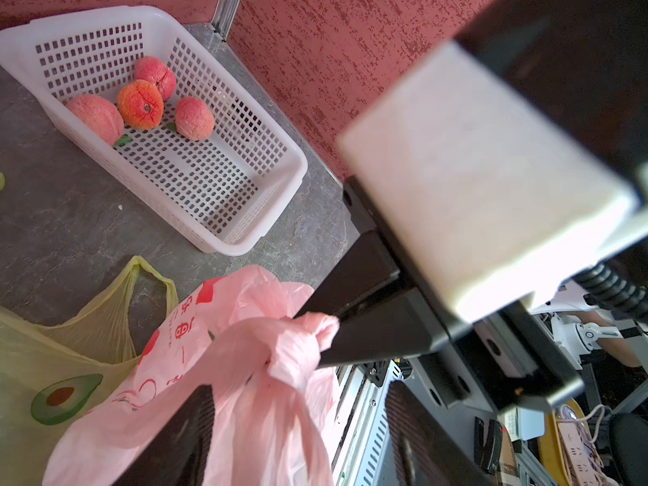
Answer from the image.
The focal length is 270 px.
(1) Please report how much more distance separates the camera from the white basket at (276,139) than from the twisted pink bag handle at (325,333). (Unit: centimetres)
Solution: Approximately 39.6 cm.
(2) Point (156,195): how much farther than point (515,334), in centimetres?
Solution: Approximately 20.3 cm.
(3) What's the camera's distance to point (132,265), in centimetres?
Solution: Approximately 34.1 cm.
